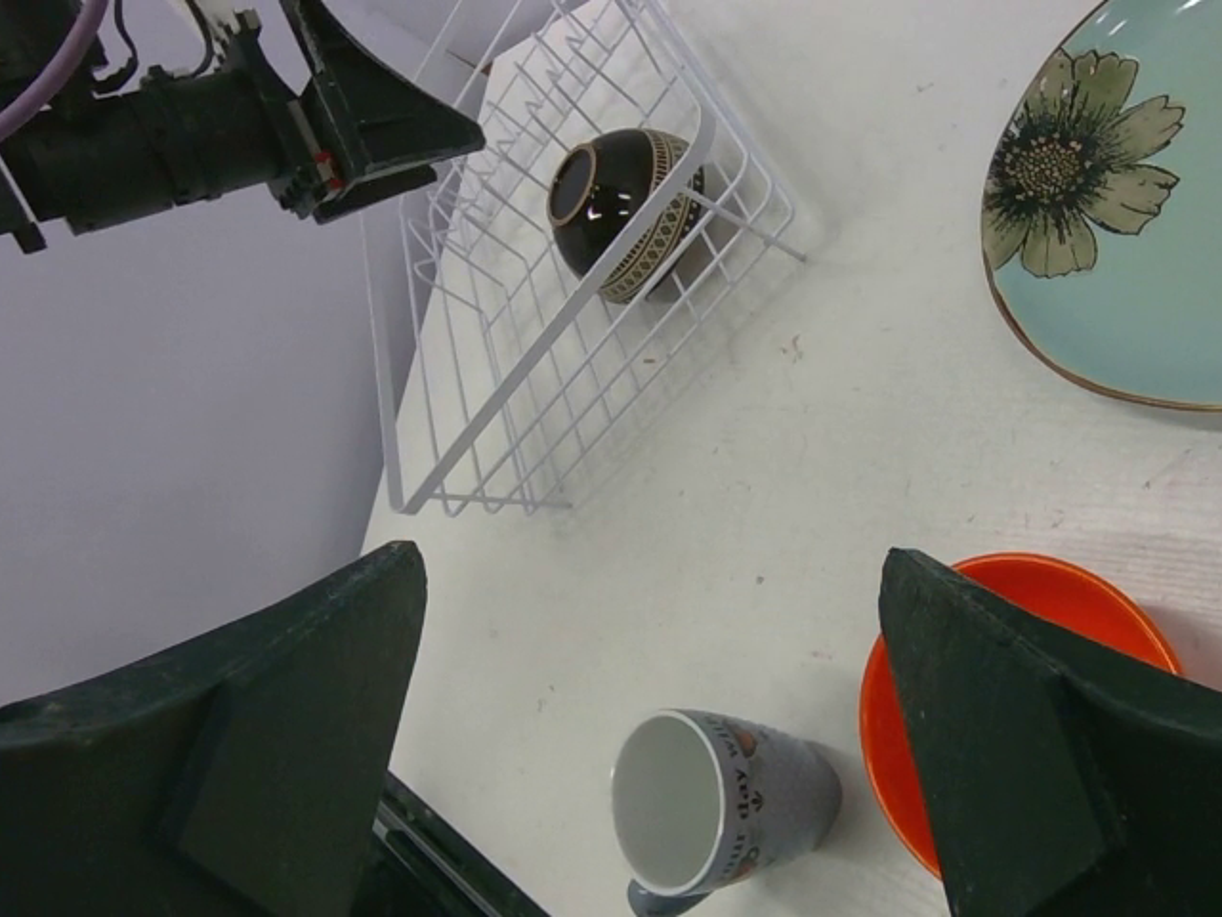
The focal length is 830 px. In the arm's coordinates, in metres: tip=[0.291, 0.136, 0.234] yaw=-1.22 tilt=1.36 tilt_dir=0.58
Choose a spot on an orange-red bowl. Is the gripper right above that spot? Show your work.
Orange-red bowl: at (1041, 583)
Going straight down, the gripper lands at: (1133, 674)
Gap right in the picture ≈ -0.007 m
Gap up in the picture ≈ 0.026 m
Picture right, in the arm's axes = (cos(yaw), sin(yaw)) = (cos(-1.22), sin(-1.22)) = (0.344, -0.939)
Picture up, in the arm's axes = (-sin(yaw), cos(yaw)) = (0.939, 0.344)
Move = gap right × picture right + gap up × picture up = -0.007 × (0.344, -0.939) + 0.026 × (0.939, 0.344) = (0.022, 0.016) m
New position = tip + move = (0.291, 0.136) + (0.022, 0.016) = (0.313, 0.152) m
Distance to move = √(0.022² + 0.016²) = 0.027 m
Lined up (within 0.02 m)? 0.027 ≥ 0.02, so no
